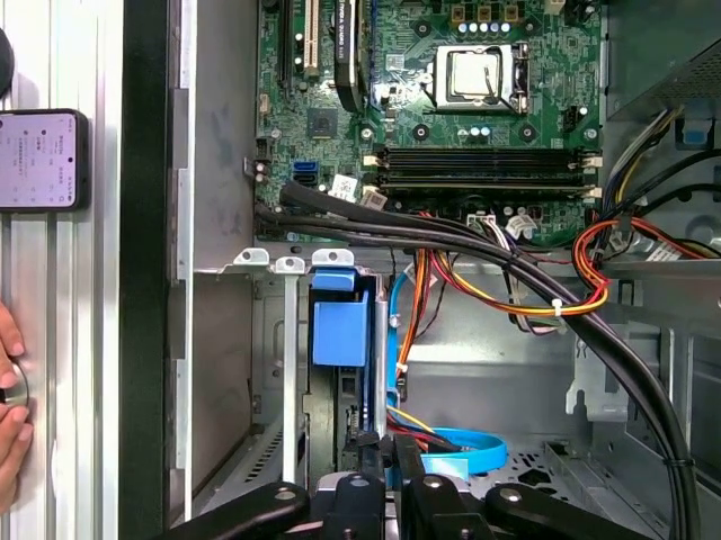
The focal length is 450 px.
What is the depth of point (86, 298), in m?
0.35
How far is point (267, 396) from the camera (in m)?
0.34
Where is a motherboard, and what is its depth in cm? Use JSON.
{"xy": [448, 109], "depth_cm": 31.3}
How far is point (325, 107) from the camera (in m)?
0.32
